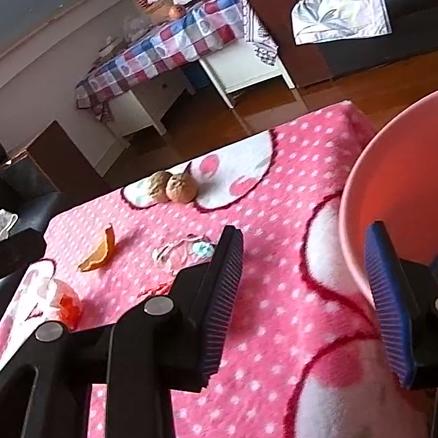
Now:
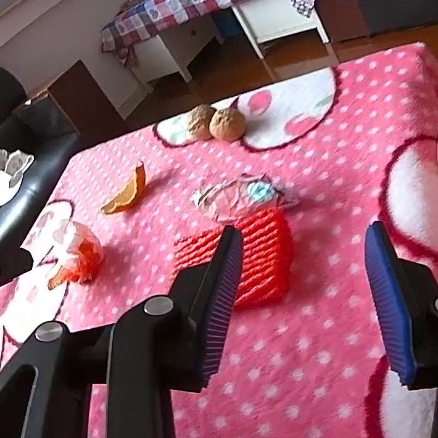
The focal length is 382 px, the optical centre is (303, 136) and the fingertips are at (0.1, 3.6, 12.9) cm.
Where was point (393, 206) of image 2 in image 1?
[309, 258]
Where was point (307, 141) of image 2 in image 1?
[247, 201]
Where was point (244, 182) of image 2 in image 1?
[190, 242]
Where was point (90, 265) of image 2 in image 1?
[71, 317]
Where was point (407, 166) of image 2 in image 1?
[323, 221]
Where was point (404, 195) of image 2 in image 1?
[319, 247]
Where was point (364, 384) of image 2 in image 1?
[284, 406]
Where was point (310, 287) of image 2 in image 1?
[245, 328]
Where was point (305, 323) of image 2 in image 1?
[240, 358]
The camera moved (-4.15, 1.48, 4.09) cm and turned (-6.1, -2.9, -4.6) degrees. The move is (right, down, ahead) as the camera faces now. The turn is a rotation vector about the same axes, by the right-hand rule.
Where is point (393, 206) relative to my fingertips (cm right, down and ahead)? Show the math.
In image 1: (309, 258)
Lens distortion: small
With the camera's turn undone = (309, 258) rotated by (6.1, 2.9, 4.6) degrees = (320, 216)
Disparity in x = 320 - 393 = -73 px
Pixels from centre = 320 - 303 = 17 px
Depth = (focal length * move right - pixels from centre * move ahead) / disparity = (382 * (-4.15) - 17 * 4.09) / (-73) = (-1585.3 - 69.53) / (-73) = -1654.83 / (-73) = 22.7 cm
Right of the camera ~ 5.5 cm
Down from the camera ~ 4.3 cm
Offset = (right, down, depth) - fingertips = (5.5, 4.3, 22.7) - (0.1, 3.6, 12.9) = (5.4, 0.7, 9.8) cm
Between the fingers? no
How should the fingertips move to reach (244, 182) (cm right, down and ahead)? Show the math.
In image 1: (190, 242)
Lens distortion: too large to triangulate
Depth by eye ~ 26.3 cm
Right of the camera = (x - centre x) * depth / focal length = (244 - 303) * 26.3 / 382 = -4.1 cm
Down from the camera = (y - centre y) * depth / focal length = (182 - 136) * 26.3 / 382 = 3.2 cm
Offset = (right, down, depth) - fingertips = (-4.1, 3.2, 26.3) - (0.1, 3.6, 12.9) = (-4.2, -0.4, 13.4) cm
Between the fingers? no
